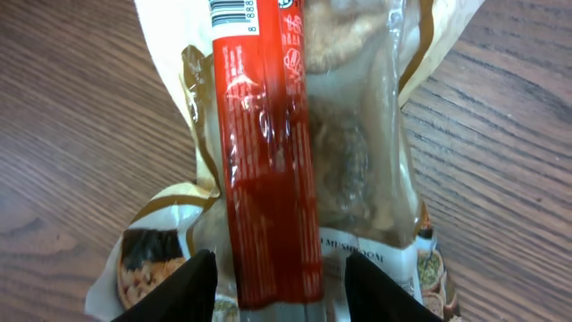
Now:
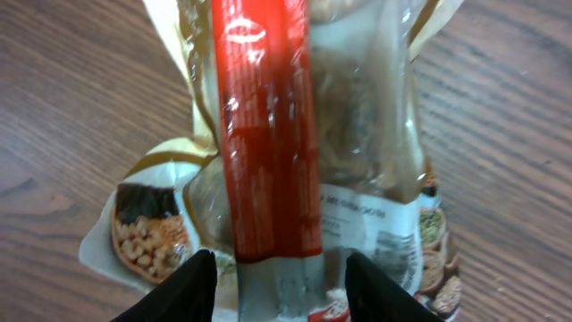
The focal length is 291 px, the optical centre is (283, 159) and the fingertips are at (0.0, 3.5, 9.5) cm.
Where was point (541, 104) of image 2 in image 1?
[528, 144]
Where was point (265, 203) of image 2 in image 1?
[267, 250]
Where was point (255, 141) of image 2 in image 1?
[256, 192]
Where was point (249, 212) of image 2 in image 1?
[252, 260]
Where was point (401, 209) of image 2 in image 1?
[399, 254]
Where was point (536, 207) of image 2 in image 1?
[533, 243]
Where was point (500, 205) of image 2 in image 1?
[498, 242]
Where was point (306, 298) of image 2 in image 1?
out of view
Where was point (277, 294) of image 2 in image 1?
out of view
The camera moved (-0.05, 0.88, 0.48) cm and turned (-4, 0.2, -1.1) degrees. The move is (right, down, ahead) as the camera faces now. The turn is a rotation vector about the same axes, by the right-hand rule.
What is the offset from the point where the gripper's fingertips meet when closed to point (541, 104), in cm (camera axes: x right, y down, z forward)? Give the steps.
Same point in image 1: (528, 144)
Lens distortion: small
Corrected for the turn = (528, 144) rotated by (4, -0.2, 1.1) degrees = (528, 128)
Parallax in y = 128 - 104 = 24 px
Pixels from centre = 128 - 159 = -31 px
Depth = (focal length * move down - pixels from centre * move ahead) / parallax = (291 * 0.88 - (-31) * 0.48) / 24 = (256.08 - (-14.88)) / 24 = 270.96 / 24 = 11.3 cm
Right of the camera: about 10.2 cm
Down from the camera: about -2.2 cm
From the fingertips = (right, down, depth) - fingertips = (10.2, -2.2, 11.3) - (0.0, 3.5, 9.5) = (10.2, -5.7, 1.8) cm
Between the fingers? no
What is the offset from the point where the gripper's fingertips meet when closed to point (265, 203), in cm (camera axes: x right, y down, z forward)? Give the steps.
Same point in image 1: (267, 250)
Lens distortion: small
Corrected for the turn = (267, 250) rotated by (4, -0.2, 1.1) degrees = (265, 228)
Parallax in y = 228 - 203 = 25 px
Pixels from centre = 228 - 159 = 69 px
Depth = (focal length * move down - pixels from centre * move ahead) / parallax = (291 * 0.88 - 69 * 0.48) / 25 = (256.08 - 33.12) / 25 = 222.96 / 25 = 8.9 cm
Right of the camera = (x - centre x) * depth / focal length = (265 - 283) * 8.9 / 291 = -0.6 cm
Down from the camera = (y - centre y) * depth / focal length = (203 - 159) * 8.9 / 291 = 1.3 cm
From the fingertips = (right, down, depth) - fingertips = (-0.6, 1.3, 8.9) - (0.0, 3.5, 9.5) = (-0.6, -2.2, -0.6) cm
Between the fingers? no
